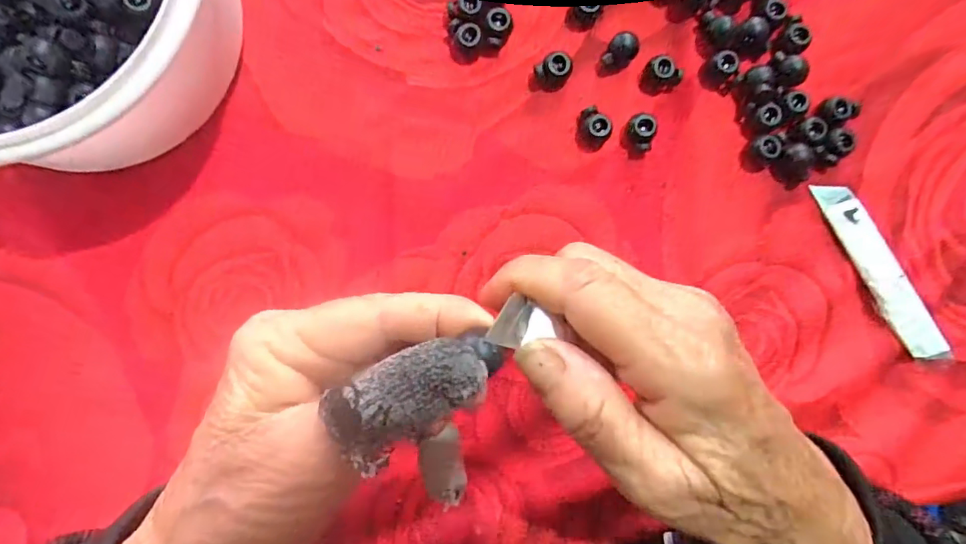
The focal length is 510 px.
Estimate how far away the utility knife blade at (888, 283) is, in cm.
26.2
